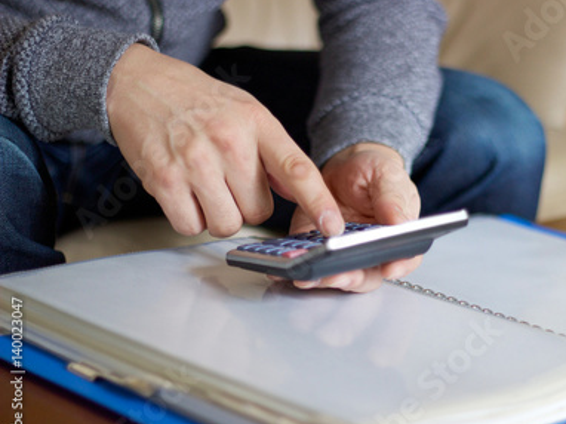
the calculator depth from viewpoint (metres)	0.653
